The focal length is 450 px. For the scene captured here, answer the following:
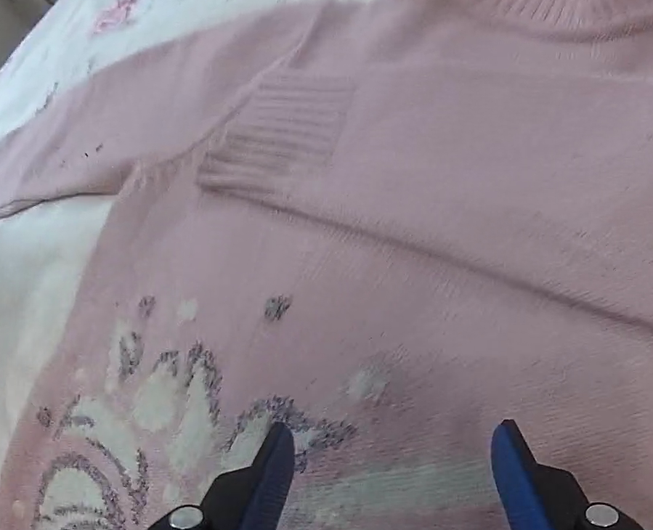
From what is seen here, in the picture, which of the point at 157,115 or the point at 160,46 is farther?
the point at 160,46

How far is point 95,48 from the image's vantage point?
0.426 metres

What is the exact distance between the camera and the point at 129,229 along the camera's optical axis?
0.256 metres

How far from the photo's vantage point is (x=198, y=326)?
0.663 feet

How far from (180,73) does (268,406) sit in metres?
0.263

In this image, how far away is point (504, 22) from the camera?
0.207 meters

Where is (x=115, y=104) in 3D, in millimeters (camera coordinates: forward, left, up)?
(335, 183, 139)

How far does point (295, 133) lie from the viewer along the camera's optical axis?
230 millimetres

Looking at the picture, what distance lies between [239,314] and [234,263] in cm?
2.7

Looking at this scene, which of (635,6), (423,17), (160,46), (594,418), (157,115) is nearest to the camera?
(594,418)

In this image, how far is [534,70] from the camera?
0.605 ft

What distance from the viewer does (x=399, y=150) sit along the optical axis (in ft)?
0.643

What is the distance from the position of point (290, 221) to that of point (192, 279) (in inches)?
2.28

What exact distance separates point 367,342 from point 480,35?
0.174 m

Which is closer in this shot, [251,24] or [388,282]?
[388,282]

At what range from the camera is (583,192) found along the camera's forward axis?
5.87 inches

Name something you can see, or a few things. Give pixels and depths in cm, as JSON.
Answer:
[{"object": "pink knitted sweater", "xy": [538, 228], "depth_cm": 15.2}]

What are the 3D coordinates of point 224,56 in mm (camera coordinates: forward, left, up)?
(293, 77, 151)
